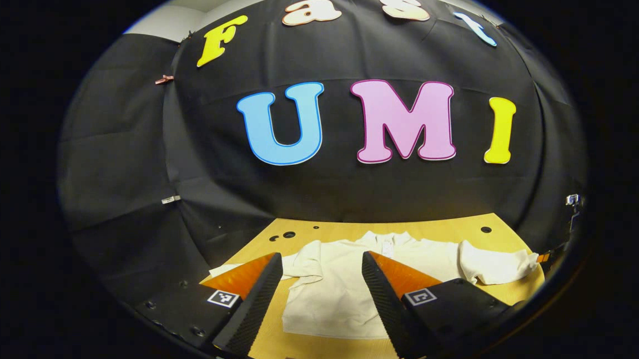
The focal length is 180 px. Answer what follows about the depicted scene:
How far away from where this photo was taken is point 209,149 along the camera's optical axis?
725 mm

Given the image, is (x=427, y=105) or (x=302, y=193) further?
(x=302, y=193)

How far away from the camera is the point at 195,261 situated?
0.682 metres

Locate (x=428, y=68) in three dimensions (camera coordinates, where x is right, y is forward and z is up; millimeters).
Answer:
(353, 381, 402)

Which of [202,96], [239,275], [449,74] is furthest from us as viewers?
[202,96]

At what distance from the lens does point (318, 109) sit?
1.786 feet

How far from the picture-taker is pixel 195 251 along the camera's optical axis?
2.315 ft

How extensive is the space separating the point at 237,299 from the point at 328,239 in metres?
0.655

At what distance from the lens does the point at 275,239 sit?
0.712 metres

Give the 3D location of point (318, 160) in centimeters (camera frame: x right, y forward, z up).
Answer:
(-0.2, 63.0, 7.9)

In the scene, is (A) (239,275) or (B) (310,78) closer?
(A) (239,275)

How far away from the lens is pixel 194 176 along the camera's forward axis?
2.453 ft

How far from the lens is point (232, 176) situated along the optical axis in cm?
76.6

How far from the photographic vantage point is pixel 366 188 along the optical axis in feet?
2.107

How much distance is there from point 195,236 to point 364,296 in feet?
2.835

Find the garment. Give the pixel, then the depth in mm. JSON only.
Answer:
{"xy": [348, 283], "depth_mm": 417}

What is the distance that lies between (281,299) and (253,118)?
27.36 inches

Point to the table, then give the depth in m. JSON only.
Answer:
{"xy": [443, 230], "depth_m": 0.567}

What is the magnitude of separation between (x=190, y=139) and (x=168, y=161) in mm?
182
